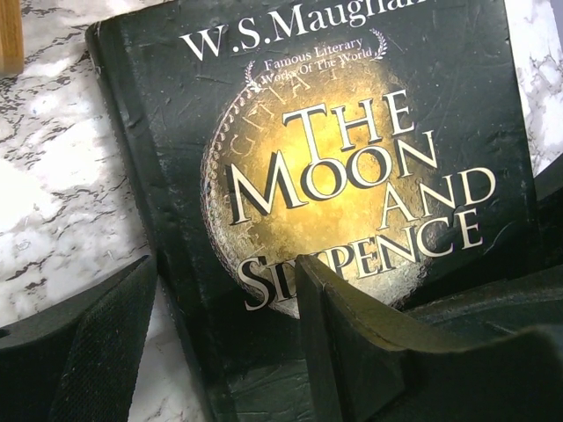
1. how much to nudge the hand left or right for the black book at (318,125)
3.6 cm to the right
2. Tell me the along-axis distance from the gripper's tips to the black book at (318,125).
About 3.7 cm
